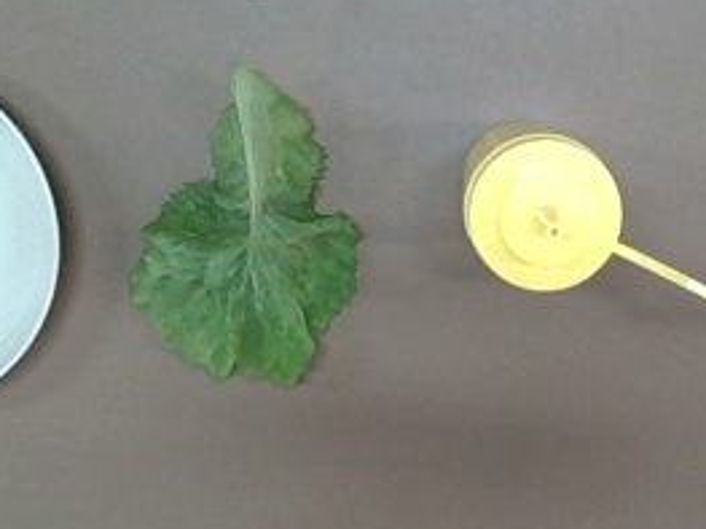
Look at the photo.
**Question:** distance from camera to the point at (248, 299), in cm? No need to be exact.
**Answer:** around 58 centimeters

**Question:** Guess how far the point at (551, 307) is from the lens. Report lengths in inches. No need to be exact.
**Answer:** around 23 inches

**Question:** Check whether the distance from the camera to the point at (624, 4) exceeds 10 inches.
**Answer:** yes

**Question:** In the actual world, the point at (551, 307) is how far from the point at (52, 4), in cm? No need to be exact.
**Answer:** around 32 centimeters

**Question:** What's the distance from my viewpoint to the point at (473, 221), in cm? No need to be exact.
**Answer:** around 41 centimeters

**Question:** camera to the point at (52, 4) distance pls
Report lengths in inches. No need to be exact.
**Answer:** around 23 inches

